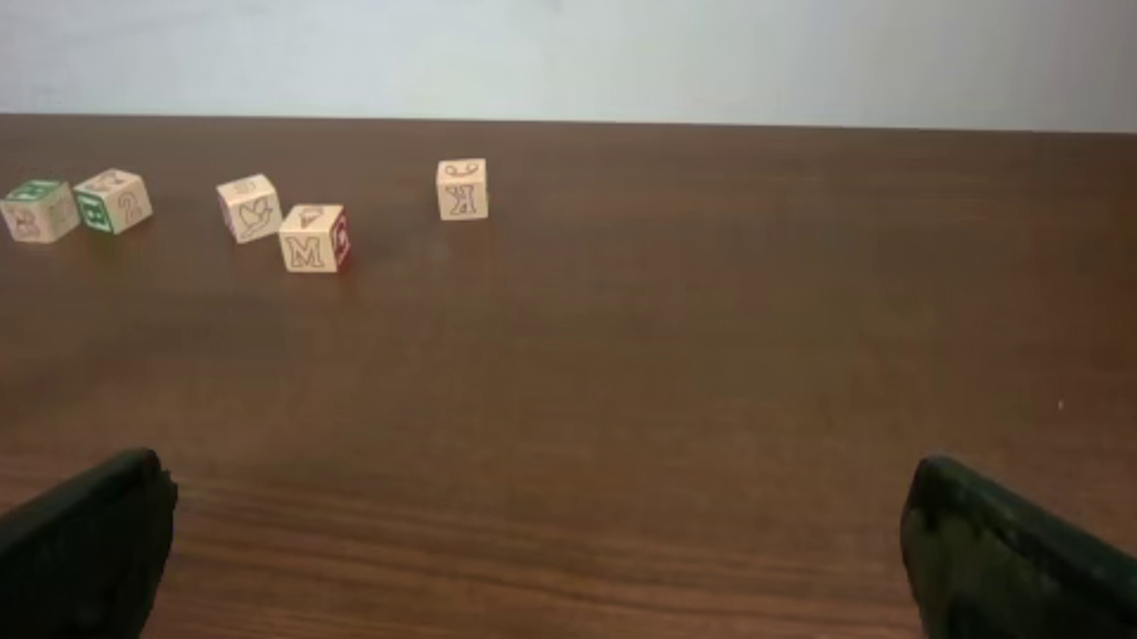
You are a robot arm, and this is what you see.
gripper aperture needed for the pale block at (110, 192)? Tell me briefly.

roughly 1.7 in

